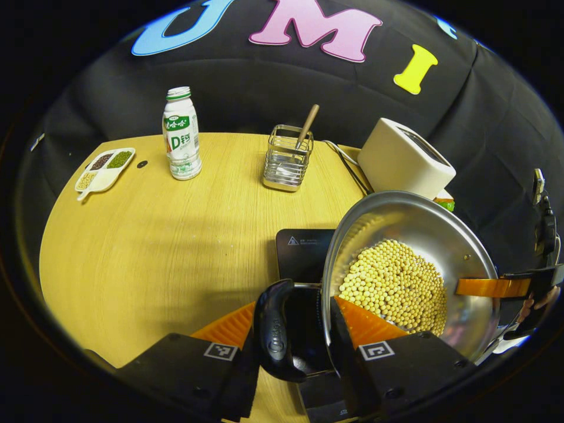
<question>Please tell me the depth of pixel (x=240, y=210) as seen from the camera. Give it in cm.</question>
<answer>Looks like 31.1 cm.</answer>
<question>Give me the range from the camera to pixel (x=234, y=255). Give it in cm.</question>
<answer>Looks like 25.4 cm.</answer>
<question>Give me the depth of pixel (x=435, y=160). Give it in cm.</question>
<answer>24.1 cm, roughly.</answer>
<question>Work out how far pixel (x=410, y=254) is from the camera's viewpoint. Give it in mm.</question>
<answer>Estimated at 224 mm.</answer>
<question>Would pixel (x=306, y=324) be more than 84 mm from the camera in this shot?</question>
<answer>Yes.</answer>
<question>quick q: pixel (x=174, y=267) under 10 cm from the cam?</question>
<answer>No.</answer>
